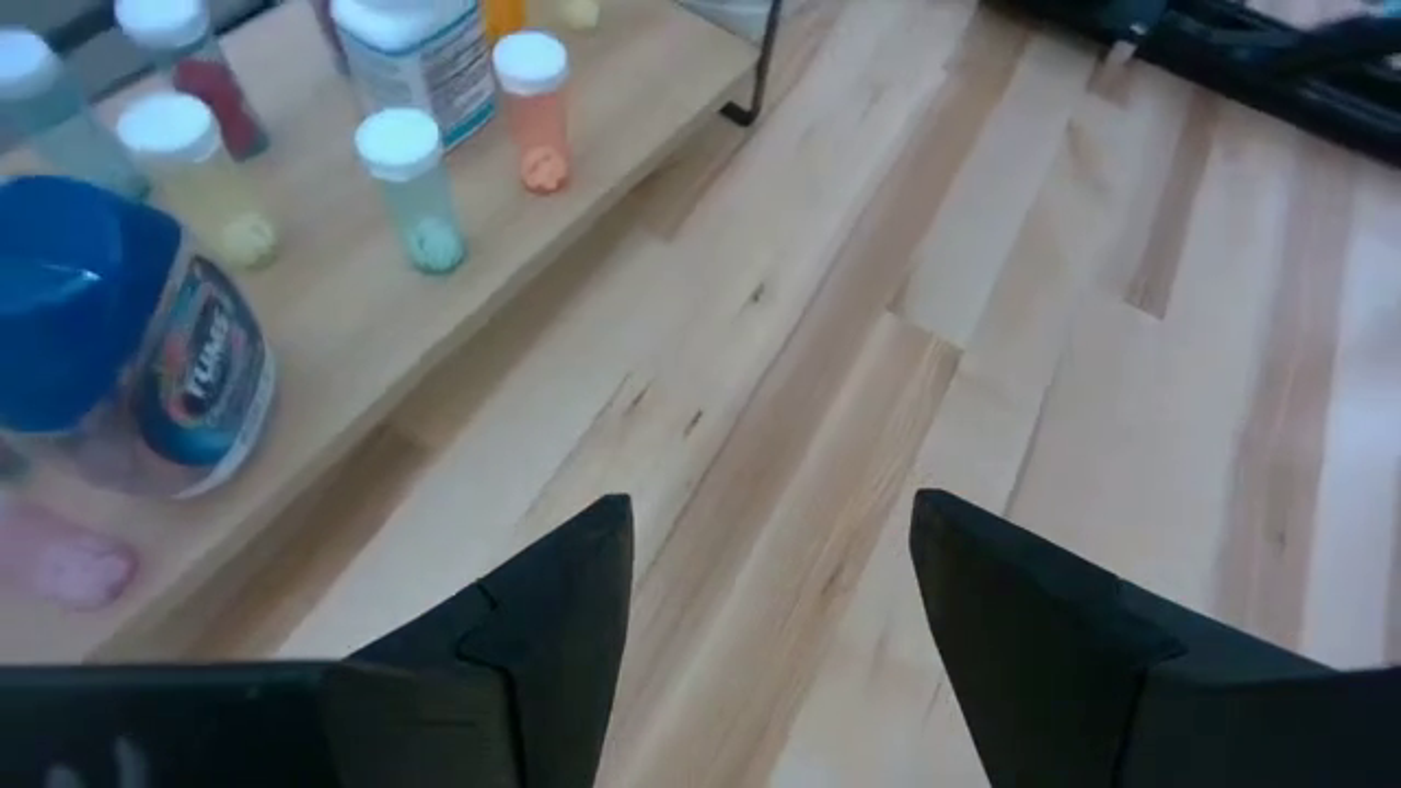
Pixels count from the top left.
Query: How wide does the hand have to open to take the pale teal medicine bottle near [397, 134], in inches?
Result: 0.9 inches
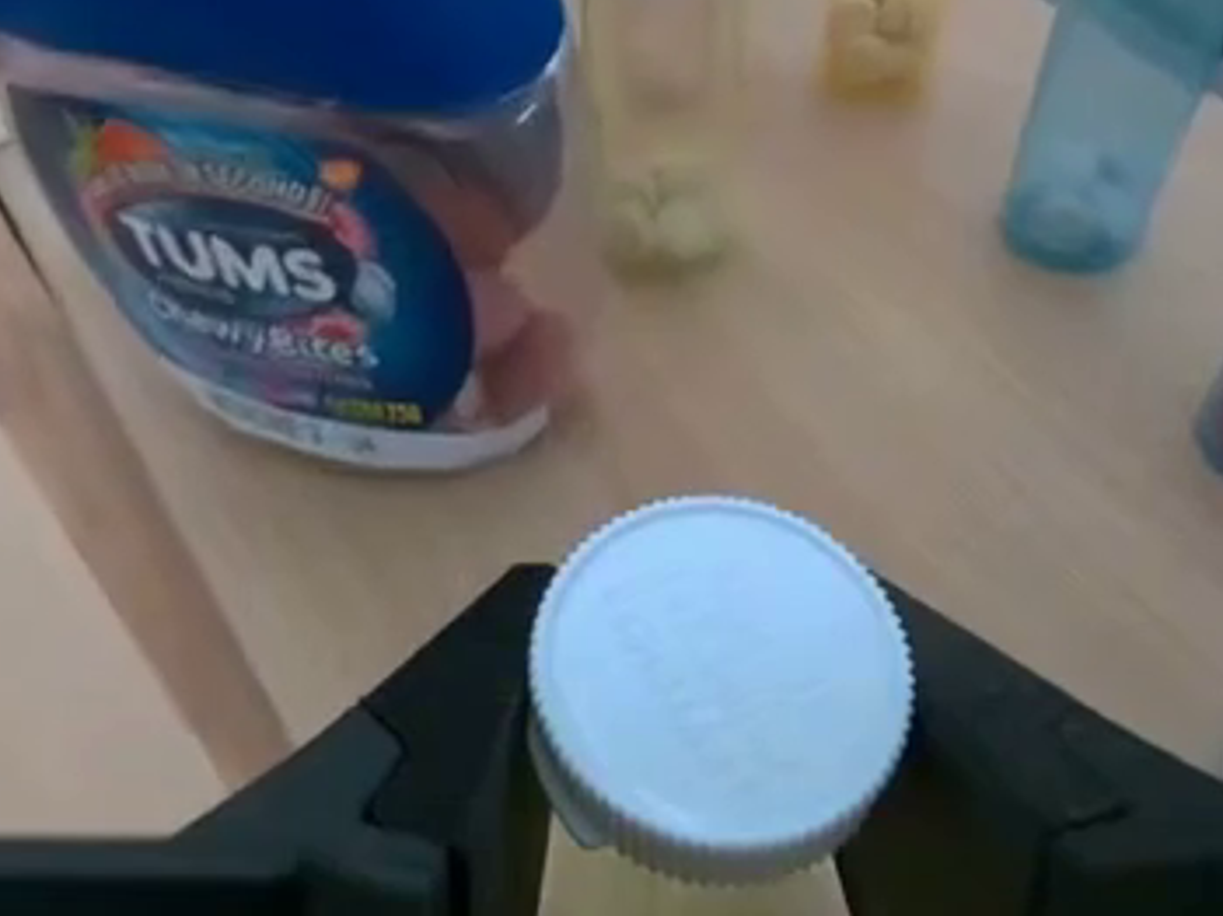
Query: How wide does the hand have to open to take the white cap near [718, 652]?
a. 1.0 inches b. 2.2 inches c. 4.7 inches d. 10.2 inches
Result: a
